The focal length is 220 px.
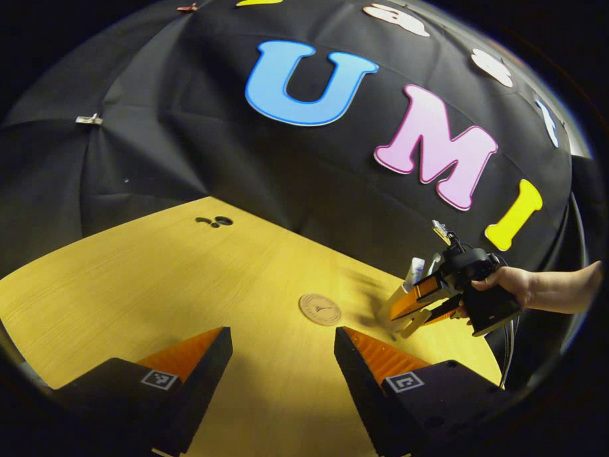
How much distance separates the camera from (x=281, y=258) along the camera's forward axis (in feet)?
1.63

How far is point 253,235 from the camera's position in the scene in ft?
1.80

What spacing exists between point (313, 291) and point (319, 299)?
0.03 m

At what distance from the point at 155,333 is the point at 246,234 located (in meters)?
0.38

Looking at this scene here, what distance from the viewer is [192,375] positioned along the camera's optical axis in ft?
0.23

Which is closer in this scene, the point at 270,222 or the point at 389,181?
the point at 389,181

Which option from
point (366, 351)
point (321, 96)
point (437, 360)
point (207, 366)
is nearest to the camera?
point (207, 366)

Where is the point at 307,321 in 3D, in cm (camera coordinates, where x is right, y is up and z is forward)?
(0.7, -17.6, 32.5)

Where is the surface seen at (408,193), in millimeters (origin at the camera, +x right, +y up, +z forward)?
(296, 114, 551)

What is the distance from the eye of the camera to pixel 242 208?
657mm

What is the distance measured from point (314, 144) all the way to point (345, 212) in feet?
0.78

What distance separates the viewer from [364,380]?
7.9cm

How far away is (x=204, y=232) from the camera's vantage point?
45.7 cm

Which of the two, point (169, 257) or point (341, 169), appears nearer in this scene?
point (169, 257)

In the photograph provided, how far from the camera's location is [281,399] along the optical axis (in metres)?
0.17

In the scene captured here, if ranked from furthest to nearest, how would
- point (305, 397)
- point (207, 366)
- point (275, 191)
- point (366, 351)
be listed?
point (275, 191), point (305, 397), point (366, 351), point (207, 366)

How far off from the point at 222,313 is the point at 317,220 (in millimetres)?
441

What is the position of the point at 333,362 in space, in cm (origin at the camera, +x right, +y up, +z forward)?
(4.7, -22.2, 25.4)

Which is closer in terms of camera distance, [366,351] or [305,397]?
[366,351]

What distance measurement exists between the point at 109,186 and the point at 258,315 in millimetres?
625

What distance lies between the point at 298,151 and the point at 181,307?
0.50m

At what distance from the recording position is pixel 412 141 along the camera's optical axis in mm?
478

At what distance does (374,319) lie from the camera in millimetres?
399
